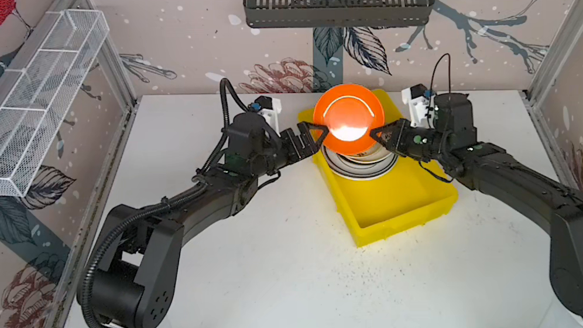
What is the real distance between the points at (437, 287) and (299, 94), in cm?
66.8
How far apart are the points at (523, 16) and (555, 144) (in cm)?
37.0
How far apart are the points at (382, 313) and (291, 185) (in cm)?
35.6
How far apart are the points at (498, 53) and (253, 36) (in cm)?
68.6
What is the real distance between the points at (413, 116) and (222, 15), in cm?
57.0
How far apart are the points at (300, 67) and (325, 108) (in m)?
0.346
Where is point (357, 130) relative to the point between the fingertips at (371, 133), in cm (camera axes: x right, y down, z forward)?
-2.9, -0.5, 0.3
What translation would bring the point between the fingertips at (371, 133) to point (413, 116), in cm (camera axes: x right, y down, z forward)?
7.4, -3.4, -7.0
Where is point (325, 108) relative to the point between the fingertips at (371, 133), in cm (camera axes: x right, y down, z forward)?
-10.0, -5.4, -0.2
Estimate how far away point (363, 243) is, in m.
0.950
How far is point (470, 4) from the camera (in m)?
1.084
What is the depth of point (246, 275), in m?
0.919
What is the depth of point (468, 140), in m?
0.749
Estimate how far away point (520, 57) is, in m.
1.206
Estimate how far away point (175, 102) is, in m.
1.251
